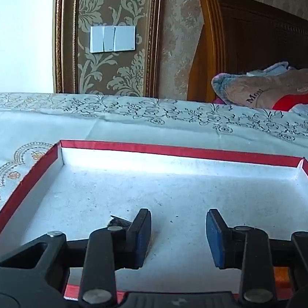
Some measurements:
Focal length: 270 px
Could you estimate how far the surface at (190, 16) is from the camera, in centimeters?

111.0 centimeters

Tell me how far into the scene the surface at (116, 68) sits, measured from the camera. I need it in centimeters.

94.9 centimeters

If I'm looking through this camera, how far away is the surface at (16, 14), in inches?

27.0 inches

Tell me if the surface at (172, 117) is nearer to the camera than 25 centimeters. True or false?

false

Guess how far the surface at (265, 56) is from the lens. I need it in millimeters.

1378 millimeters

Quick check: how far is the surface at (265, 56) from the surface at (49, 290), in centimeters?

157.5 centimeters

